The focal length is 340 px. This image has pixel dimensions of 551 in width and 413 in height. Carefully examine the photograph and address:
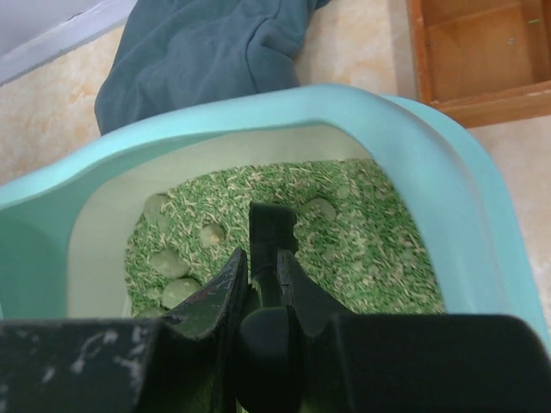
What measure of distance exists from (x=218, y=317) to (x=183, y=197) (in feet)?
0.813

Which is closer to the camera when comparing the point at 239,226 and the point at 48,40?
the point at 239,226

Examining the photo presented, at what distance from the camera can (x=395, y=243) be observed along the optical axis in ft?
0.828

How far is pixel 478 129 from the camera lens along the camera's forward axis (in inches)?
9.90

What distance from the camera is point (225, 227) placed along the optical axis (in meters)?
0.301

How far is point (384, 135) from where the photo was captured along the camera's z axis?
0.105 metres

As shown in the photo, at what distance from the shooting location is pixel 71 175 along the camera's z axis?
0.190m

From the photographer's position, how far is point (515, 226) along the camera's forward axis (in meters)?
0.158

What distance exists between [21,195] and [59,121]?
0.301m

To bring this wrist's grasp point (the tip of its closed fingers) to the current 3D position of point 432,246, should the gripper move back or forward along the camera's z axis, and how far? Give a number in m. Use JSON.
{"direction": "back", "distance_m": 0.041}

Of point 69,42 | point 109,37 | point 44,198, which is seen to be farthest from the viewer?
point 69,42

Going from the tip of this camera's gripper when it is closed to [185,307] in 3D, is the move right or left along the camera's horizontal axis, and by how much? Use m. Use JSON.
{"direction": "left", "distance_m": 0.019}

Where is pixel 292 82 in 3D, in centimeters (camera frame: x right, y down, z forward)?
(1.4, -10.4, 27.6)

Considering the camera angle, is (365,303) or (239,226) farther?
(239,226)

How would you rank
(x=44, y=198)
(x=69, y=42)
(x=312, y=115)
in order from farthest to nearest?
(x=69, y=42) → (x=44, y=198) → (x=312, y=115)

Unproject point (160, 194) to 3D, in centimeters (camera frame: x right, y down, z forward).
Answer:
(-10.7, -1.3, 31.4)

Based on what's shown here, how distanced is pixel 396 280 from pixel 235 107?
0.576 feet

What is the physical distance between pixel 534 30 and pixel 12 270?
15.49 inches

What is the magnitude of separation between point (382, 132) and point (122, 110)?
32.8cm

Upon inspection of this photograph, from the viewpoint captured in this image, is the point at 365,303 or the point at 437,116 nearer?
the point at 437,116

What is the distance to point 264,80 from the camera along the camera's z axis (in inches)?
10.21

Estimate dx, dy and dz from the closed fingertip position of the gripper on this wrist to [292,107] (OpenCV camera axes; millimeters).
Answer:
(10, -61, -15)

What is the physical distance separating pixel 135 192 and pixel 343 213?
0.180 meters

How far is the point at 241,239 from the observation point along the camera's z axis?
0.294 m

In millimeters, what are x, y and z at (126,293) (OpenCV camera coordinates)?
(-144, 82, 325)

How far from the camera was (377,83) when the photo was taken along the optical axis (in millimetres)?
282

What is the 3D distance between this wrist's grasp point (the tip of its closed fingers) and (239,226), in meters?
0.148
